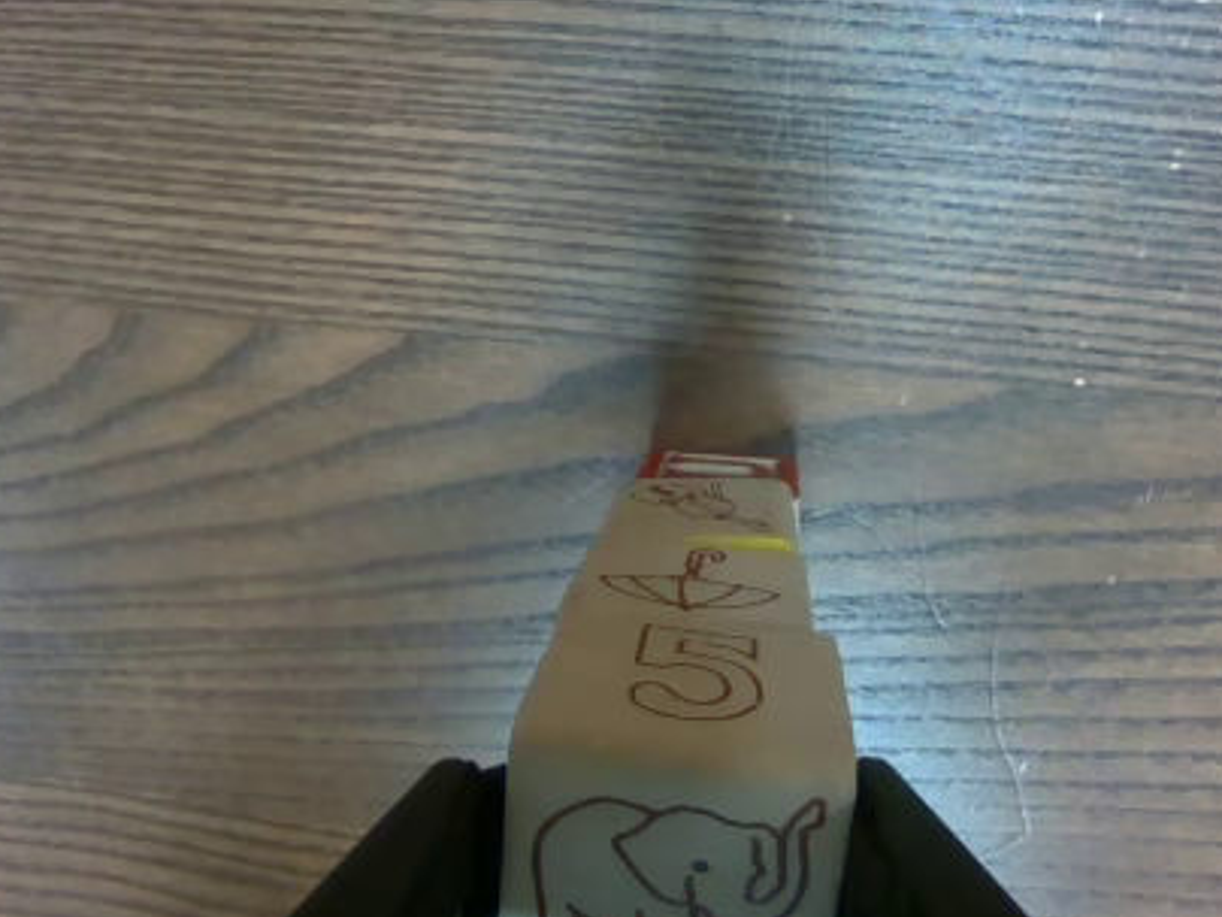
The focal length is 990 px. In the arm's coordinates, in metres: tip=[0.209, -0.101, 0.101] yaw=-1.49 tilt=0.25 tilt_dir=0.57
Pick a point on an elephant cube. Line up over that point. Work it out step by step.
Elephant cube: at (666, 876)
Where the gripper would land: (630, 815)
Error right in the picture ≈ 0.005 m
Error up in the picture ≈ 0.001 m
Picture right, in the arm's axes = (cos(yaw), sin(yaw)) = (cos(-1.49), sin(-1.49)) = (0.081, -0.997)
Picture up, in the arm's axes = (-sin(yaw), cos(yaw)) = (0.997, 0.081)
Move = error right × picture right + error up × picture up = 0.005 × (0.081, -0.997) + 0.001 × (0.997, 0.081) = (0.001, -0.005) m
Target = tip + move = (0.209, -0.101) + (0.001, -0.005) = (0.210, -0.106) m
Length of the move = √(0.001² + (-0.005)²) = 0.005 m
Lined up already (within 0.02 m)? 0.005 < 0.02, so yes
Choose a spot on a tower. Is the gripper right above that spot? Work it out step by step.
Tower: at (691, 649)
Where the gripper would land: (630, 815)
Error right in the picture ≈ 0.005 m
Error up in the picture ≈ 0.011 m
Picture right, in the arm's axes = (cos(yaw), sin(yaw)) = (cos(-1.49), sin(-1.49)) = (0.081, -0.997)
Picture up, in the arm's axes = (-sin(yaw), cos(yaw)) = (0.997, 0.081)
Move = error right × picture right + error up × picture up = 0.005 × (0.081, -0.997) + 0.011 × (0.997, 0.081) = (0.011, -0.004) m
Target = tip + move = (0.209, -0.101) + (0.011, -0.004) = (0.220, -0.105) m
Length of the move = √(0.011² + (-0.004)²) = 0.012 m
Lined up (within 0.02 m)? 0.012 < 0.02, so yes
